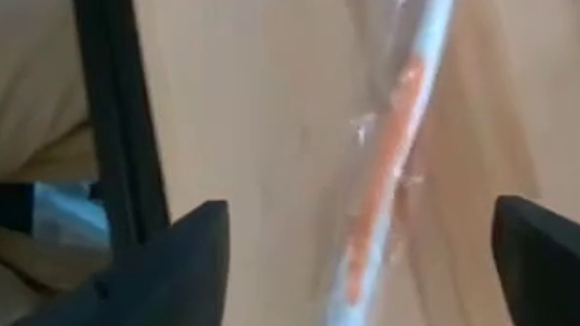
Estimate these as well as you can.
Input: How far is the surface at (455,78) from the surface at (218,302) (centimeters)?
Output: Just about 7.5 cm.
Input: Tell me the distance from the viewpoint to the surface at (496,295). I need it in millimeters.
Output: Maybe 134 mm.
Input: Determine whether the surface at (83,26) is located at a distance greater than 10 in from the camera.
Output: no
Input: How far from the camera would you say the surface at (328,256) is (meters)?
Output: Somewhere near 0.148 m.
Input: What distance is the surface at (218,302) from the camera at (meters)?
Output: 0.096 m, roughly.
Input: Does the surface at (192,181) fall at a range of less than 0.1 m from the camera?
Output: no
